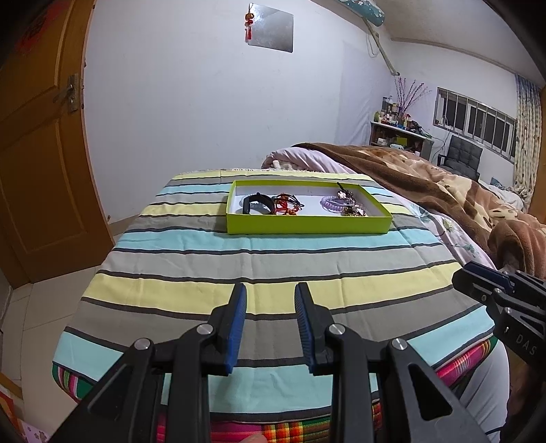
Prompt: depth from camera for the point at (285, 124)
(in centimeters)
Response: around 155.9 centimeters

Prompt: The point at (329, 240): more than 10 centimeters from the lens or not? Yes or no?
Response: yes

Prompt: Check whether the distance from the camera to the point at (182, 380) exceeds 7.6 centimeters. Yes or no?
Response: no

